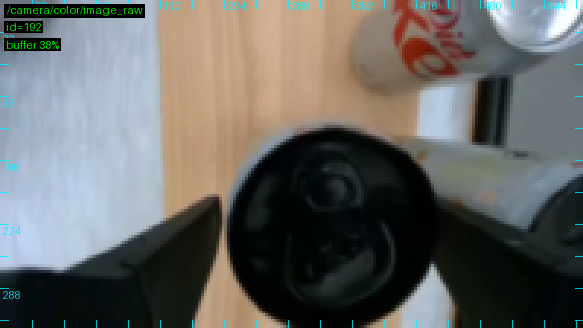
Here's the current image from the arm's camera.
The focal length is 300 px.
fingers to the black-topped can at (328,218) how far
2.5 cm

